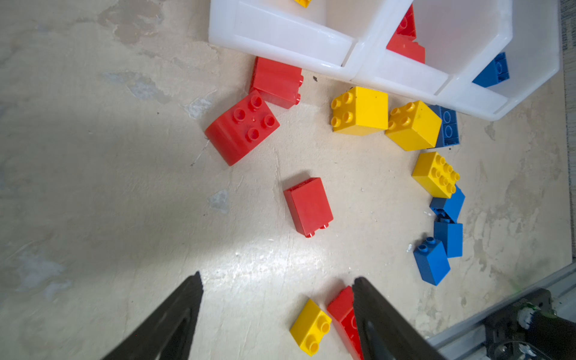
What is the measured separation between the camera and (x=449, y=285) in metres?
0.261

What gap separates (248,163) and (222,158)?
2.1 cm

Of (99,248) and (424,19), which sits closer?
(99,248)

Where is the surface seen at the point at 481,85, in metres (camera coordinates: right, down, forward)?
(0.237, -0.098, 0.236)

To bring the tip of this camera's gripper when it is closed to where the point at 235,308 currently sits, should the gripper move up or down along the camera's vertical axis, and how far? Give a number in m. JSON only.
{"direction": "down", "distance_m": 0.048}

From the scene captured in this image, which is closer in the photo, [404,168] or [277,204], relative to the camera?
[277,204]

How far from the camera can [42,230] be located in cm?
11.9

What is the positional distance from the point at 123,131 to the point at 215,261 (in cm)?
10.7

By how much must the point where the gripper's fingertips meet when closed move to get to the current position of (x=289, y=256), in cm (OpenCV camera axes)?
(0.8, 1.6, 8.3)

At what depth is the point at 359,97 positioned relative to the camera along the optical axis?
0.571 feet

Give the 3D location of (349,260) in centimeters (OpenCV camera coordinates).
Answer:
(7.0, 8.0, 20.2)

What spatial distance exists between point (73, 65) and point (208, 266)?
153 millimetres

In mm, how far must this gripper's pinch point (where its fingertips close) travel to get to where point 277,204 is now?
84

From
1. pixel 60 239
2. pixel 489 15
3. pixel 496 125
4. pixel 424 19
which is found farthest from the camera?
pixel 496 125

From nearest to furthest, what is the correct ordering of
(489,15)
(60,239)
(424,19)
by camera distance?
1. (60,239)
2. (489,15)
3. (424,19)

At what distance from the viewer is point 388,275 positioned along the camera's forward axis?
22.1 cm

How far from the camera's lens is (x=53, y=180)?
0.399 feet

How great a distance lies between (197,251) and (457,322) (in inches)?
13.45

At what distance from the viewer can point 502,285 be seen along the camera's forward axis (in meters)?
0.310

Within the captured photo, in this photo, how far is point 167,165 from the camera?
14.5cm

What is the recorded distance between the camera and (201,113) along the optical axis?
154 millimetres

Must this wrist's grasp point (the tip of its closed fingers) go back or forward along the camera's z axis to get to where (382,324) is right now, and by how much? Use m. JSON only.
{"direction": "back", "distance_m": 0.026}

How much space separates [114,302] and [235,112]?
0.464 feet

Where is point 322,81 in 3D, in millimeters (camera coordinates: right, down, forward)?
(41, -86, 196)

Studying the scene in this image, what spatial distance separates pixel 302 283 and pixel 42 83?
0.226 meters

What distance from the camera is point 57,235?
122 mm

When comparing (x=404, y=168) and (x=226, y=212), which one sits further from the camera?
(x=404, y=168)
